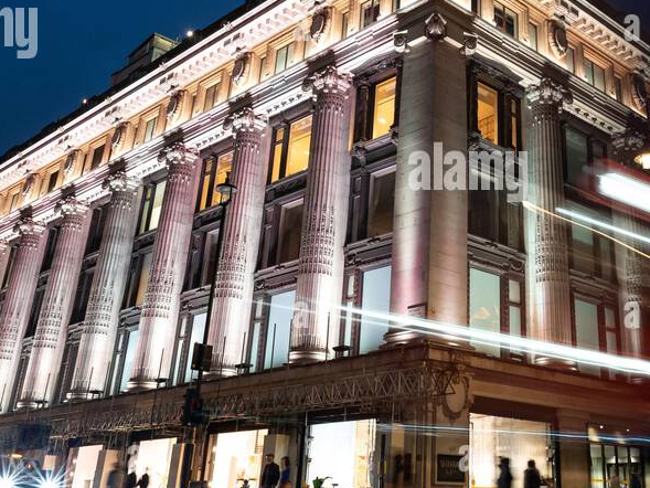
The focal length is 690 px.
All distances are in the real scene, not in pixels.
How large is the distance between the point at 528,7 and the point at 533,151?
287 inches

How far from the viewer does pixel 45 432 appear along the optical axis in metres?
36.7

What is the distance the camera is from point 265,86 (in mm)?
33047

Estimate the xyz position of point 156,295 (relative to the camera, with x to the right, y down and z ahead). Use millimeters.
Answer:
(-7596, 2360, 34778)

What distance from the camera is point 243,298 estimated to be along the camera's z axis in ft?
101

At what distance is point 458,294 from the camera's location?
23.4 metres

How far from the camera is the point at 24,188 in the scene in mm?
52996

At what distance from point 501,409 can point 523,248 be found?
7202mm

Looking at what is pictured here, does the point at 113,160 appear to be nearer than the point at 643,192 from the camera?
No

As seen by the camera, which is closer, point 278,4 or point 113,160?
point 278,4

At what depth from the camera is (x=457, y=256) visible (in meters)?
23.8

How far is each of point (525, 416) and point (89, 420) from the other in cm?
2179

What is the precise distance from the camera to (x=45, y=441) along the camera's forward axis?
120 ft

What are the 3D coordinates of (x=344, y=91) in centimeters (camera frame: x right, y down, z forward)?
(97, -657, 2971)

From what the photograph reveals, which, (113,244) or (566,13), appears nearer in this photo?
(566,13)

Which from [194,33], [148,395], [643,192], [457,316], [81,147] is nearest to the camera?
[643,192]

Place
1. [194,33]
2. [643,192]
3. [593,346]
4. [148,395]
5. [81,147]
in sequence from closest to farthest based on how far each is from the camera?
[643,192] → [593,346] → [148,395] → [194,33] → [81,147]

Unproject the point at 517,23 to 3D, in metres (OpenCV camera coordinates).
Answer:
(8.56, -9.88, 29.41)

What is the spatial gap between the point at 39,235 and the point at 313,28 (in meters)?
26.1

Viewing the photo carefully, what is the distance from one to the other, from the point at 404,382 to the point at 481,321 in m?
5.03

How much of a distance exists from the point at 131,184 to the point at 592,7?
2688 cm

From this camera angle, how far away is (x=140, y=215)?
4108 cm

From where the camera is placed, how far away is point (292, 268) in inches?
1169
